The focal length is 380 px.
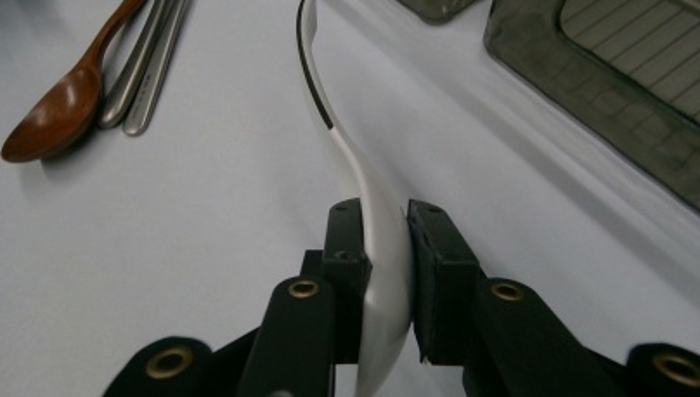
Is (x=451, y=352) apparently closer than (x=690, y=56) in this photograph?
Yes

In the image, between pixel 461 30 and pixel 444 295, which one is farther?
pixel 461 30

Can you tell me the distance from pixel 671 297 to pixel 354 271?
12.5 cm

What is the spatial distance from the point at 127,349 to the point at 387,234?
0.416 feet

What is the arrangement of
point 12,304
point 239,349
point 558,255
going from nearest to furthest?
point 239,349, point 558,255, point 12,304

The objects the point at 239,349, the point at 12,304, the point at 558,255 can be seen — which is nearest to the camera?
the point at 239,349

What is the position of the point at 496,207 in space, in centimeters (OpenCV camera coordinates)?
(6.0, 0.4, 15.4)

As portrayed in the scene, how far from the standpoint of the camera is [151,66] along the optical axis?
212mm

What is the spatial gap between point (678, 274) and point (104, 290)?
0.23 metres

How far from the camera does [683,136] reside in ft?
0.42

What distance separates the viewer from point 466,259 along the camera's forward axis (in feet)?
0.24

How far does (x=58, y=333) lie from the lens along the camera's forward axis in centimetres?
15.6

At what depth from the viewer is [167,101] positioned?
205 mm

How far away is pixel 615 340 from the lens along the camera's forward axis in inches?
5.01

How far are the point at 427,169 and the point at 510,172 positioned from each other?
0.04 m

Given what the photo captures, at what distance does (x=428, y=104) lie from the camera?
0.18m

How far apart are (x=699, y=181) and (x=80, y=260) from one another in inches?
9.89

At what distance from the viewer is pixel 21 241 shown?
178 millimetres

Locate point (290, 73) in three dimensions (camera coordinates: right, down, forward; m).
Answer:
(-0.032, -0.067, 0.201)

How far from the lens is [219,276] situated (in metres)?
0.16

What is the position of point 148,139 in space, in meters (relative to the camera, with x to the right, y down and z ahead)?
(-0.105, -0.031, 0.195)

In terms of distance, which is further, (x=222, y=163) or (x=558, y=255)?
(x=222, y=163)

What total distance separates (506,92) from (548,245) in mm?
75
